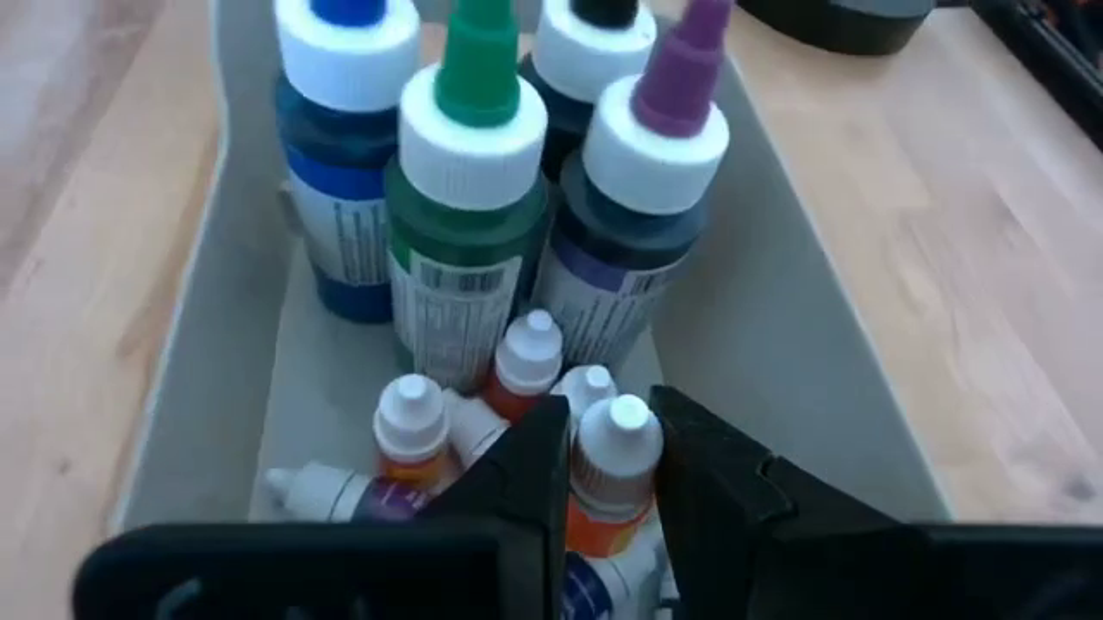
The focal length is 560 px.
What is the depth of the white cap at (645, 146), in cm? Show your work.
True span ≈ 2.7 cm
Edges: (589, 126), (714, 172)
Span in pixels = √((714 - 589)² + (172 - 126)²) = 133 px
Distance from the camera = focal length × true span / span in pixels = 560 × 2.7 / 133 = 11.4 cm
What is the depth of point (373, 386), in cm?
17.2
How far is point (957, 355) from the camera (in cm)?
23.1
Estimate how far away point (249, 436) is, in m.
0.149
